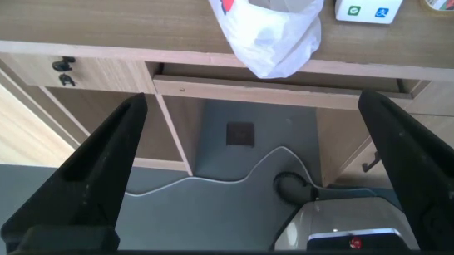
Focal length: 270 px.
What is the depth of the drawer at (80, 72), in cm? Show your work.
True size ≈ 29.6 cm
Edge pixels: (9, 67), (150, 77)
Size in pixels = √((150 - 9)² + (77 - 67)²) = 141 px
Distance = focal length · true size / size in pixels = 270 · 29.6 / 141 = 56.7 cm
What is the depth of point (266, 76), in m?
0.396
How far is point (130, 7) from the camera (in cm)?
51.1
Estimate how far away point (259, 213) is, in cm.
100.7
